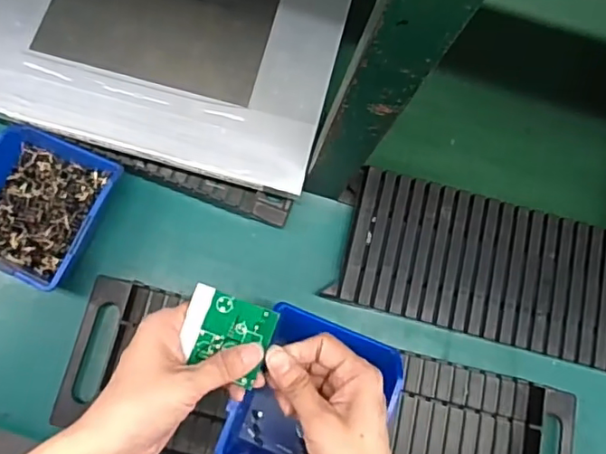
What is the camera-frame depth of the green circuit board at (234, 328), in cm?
35.3
